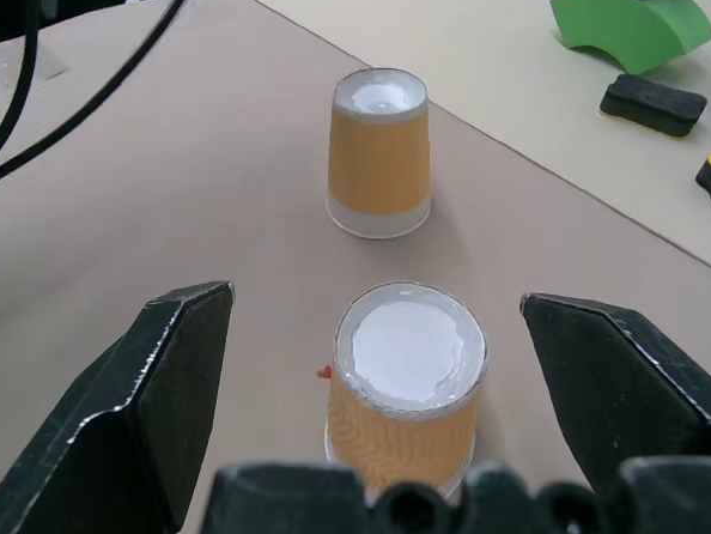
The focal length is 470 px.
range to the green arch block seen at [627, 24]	40.4 cm.
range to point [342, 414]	16.6 cm.
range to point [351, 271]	28.6 cm.
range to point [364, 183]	28.2 cm.
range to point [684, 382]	6.2 cm.
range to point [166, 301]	7.6 cm.
